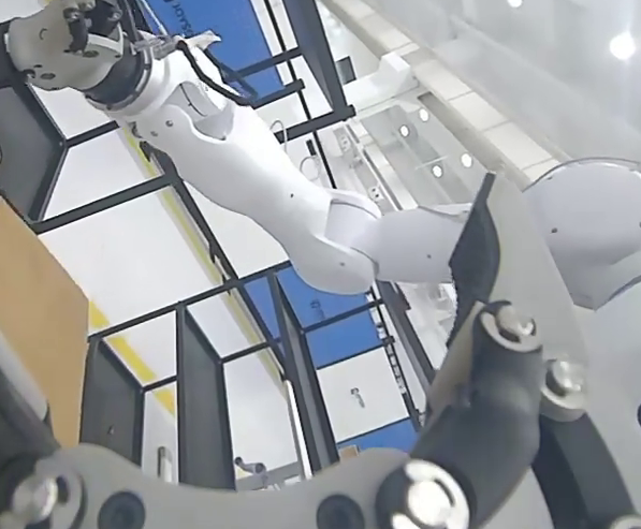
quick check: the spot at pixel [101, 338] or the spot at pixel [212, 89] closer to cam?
the spot at pixel [212, 89]

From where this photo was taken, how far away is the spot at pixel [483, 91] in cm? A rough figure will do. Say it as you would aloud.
five hundred ninety-one centimetres

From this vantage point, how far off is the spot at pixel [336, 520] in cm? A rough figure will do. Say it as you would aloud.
seven centimetres

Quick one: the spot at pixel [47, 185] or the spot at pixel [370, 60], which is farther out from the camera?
the spot at pixel [370, 60]

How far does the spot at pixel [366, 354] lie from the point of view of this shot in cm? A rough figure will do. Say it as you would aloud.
four hundred ninety-one centimetres

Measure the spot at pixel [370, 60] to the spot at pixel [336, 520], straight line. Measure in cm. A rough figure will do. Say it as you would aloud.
six hundred fifty-eight centimetres

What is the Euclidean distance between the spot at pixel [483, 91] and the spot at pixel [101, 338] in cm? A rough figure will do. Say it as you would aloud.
five hundred thirty-six centimetres

